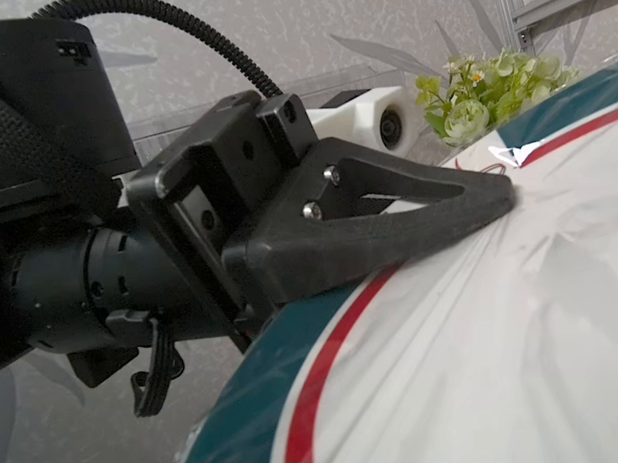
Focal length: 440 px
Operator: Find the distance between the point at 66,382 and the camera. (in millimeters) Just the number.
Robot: 629
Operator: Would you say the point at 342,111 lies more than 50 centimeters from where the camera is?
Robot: No.
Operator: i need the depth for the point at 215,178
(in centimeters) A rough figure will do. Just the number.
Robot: 15
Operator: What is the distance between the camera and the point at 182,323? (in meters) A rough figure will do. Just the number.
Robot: 0.17
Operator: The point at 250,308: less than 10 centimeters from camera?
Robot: No.
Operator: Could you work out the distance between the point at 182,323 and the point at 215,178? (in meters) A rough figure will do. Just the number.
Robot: 0.05
